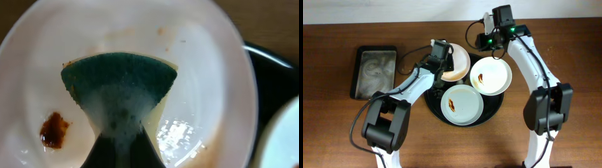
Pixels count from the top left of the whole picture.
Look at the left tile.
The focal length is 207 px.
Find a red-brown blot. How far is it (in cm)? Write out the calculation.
Location: (53, 130)
Edges: (48, 147), (59, 114)
Apparent size = √((59 − 48)² + (147 − 114)²) = 35 px
Actual size ≈ 2.4 cm
Depth = focal length × actual size / apparent size = 207 × 2.4 / 35 = 14.2 cm
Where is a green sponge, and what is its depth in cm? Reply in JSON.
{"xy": [118, 81], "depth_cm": 8.2}
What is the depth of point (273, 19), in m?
0.226
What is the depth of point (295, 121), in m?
0.170
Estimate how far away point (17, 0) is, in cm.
17.4
